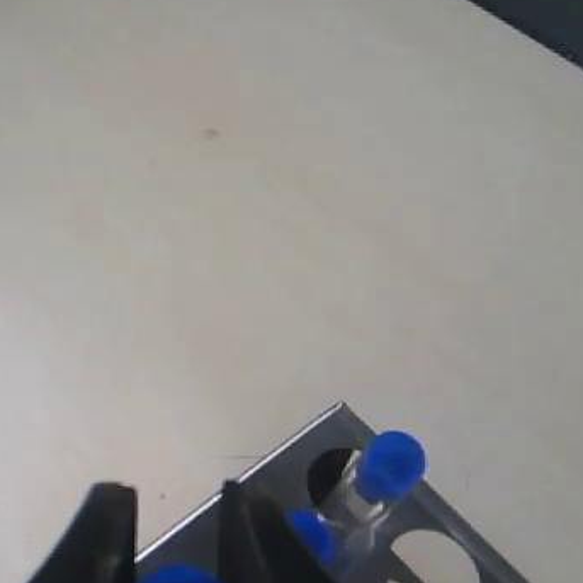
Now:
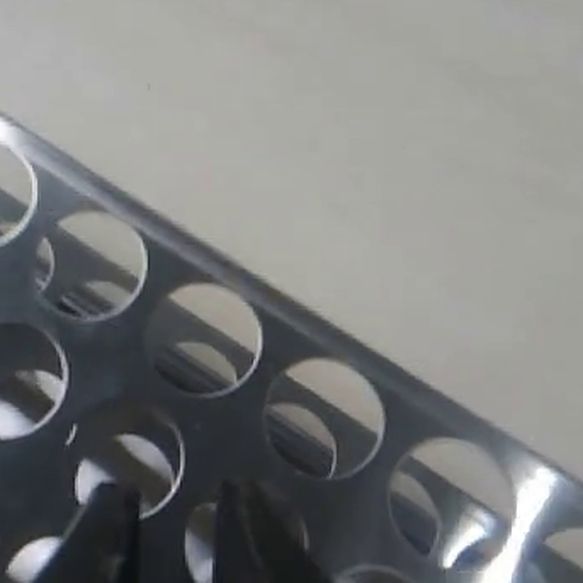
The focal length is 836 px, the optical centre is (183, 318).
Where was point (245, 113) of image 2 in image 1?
out of view
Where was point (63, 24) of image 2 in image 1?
[524, 491]
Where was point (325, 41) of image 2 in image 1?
out of view
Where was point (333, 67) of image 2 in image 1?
out of view
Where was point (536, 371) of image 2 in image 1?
out of view
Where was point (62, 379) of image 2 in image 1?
out of view
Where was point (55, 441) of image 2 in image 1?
out of view
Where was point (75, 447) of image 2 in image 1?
out of view
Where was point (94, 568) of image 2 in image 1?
on the gripper
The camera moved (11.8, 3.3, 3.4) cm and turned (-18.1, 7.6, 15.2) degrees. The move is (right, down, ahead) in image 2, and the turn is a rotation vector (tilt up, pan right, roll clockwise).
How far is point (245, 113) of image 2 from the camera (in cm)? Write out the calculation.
Same point in image 1: out of view, so can't triangulate
Estimated depth ~ 26.8 cm
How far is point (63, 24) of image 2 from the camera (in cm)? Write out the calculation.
Same point in image 1: (524, 491)
Lens distortion: small
Corrected for the turn = (524, 491) rotated by (18.1, -7.6, -15.2) degrees = (399, 148)
Disparity in x = 399 - 63 = 336 px
Pixels from centre = 399 - 183 = 216 px
Depth = (focal length * move right - pixels from centre * move ahead) / disparity = (836 * 11.8 - 216 * 3.4) / 336 = (9864.8 - 734.4) / 336 = 9130.4 / 336 = 27.2 cm
